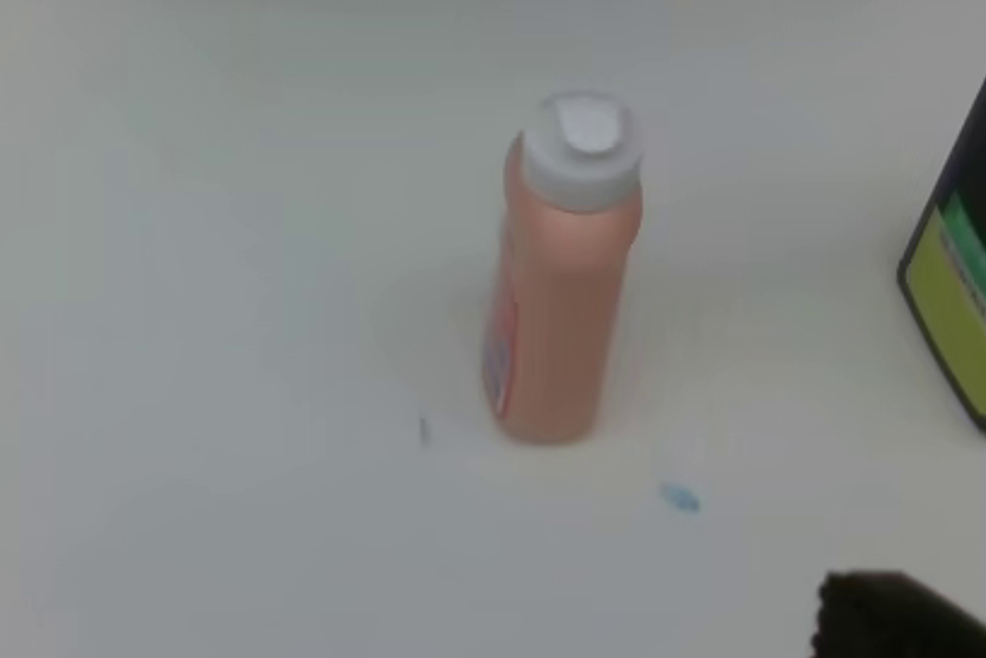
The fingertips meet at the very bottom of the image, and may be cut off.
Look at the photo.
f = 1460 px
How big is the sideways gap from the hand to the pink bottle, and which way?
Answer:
6.2 centimetres to the right
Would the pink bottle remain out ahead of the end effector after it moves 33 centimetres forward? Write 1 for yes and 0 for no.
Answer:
0
